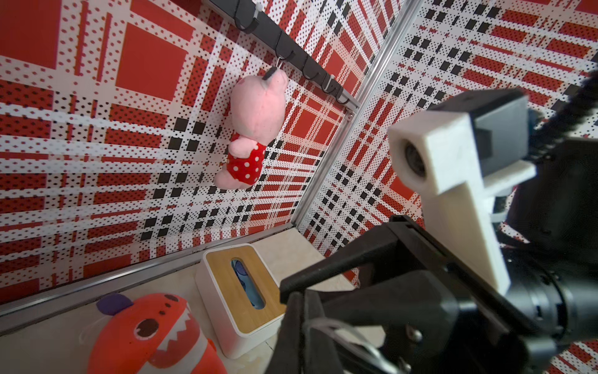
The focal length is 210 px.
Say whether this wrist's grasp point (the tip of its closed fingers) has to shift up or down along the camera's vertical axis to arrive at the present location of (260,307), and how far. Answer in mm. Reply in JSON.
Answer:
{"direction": "down", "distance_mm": 163}

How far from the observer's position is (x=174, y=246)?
48.5 centimetres

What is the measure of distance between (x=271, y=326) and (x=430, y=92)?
0.688 meters

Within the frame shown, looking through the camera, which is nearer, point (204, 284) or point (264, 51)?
point (264, 51)

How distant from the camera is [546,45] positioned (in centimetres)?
48.2

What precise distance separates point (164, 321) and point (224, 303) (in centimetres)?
10.5

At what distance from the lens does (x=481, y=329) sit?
8.9cm

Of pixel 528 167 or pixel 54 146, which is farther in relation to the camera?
pixel 54 146

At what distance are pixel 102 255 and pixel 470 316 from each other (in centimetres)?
52.5

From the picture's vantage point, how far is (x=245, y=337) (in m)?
0.334

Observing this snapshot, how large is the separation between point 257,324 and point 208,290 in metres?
0.110

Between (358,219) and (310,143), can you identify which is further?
(358,219)

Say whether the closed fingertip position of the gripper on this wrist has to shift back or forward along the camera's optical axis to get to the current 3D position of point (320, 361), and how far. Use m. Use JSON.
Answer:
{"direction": "back", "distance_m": 0.036}

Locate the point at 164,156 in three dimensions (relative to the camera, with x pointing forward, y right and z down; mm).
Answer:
(357, -233, -44)

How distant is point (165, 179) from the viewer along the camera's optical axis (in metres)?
0.382

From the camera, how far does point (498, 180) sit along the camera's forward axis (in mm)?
83

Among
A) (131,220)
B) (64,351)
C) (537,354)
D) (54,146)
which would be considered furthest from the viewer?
(131,220)

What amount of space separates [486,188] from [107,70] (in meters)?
0.363

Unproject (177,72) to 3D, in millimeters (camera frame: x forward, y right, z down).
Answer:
(295, -176, -147)

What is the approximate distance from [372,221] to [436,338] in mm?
642

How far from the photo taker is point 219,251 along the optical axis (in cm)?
44.6

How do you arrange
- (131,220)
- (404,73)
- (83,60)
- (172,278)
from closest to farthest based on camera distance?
(83,60) < (131,220) < (172,278) < (404,73)

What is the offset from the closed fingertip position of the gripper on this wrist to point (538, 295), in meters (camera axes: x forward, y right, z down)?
(0.016, 0.126, 0.005)

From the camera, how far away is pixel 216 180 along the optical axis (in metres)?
0.353

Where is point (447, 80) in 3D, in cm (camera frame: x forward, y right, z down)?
(58.3, 40.3, -27.0)

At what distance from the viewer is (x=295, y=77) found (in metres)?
0.456

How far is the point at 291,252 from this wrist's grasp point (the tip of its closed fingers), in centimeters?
58.1
